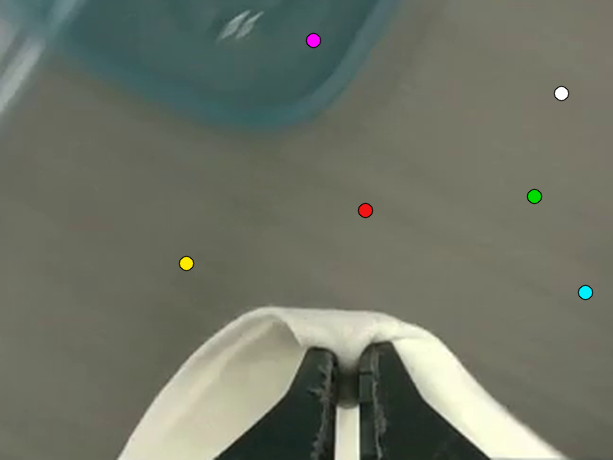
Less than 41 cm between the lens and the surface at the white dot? No
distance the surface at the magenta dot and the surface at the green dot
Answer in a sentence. In the real scene, the surface at the magenta dot and the surface at the green dot are separated by 19.7 cm, point to point.
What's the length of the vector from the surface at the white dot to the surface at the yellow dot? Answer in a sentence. The segment joining the surface at the white dot and the surface at the yellow dot has a length of 30.3 cm.
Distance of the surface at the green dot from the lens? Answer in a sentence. The distance from the camera to the surface at the green dot is 52.7 cm.
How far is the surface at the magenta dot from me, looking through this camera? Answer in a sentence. The z-distance from the camera to the surface at the magenta dot is 55.2 cm.
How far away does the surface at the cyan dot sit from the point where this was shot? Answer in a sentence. Seen from the camera, the surface at the cyan dot lies at a depth of 51.0 cm.
